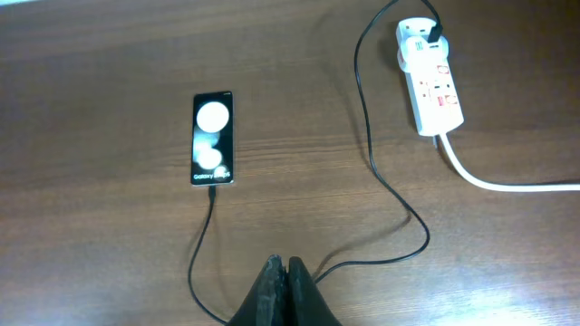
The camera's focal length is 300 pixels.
Q: What is the Euclidean distance from the gripper fingertips to the phone? Reply in plain English.
A: Looks like 0.432 m.
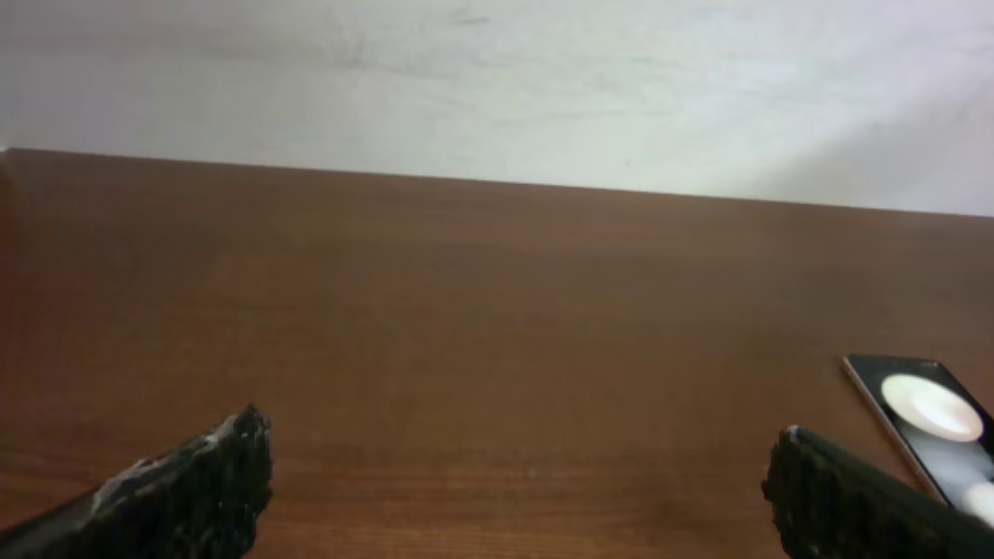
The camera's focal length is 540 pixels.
Q: What is the Euclidean distance from the gripper fingertips to the phone at (976, 470)? Reply in plain English.
A: Looks like 0.346 m.
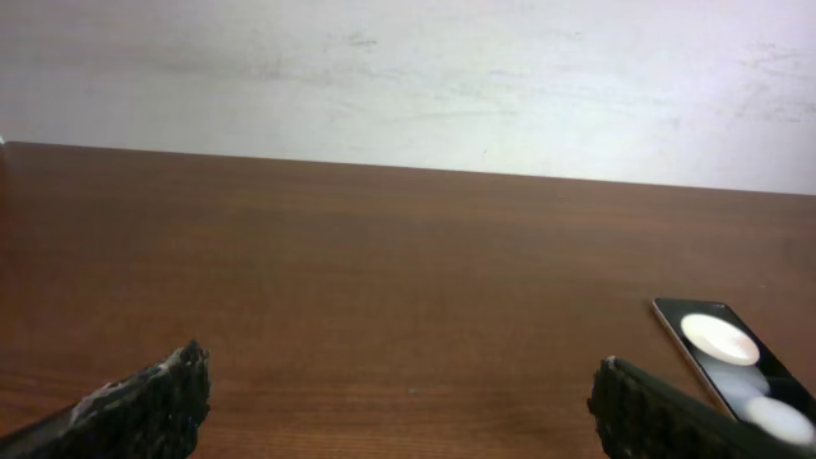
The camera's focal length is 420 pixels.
Q: What is the Euclidean distance from the gripper fingertips to the phone? Reply in plain English.
A: Looks like 0.348 m.
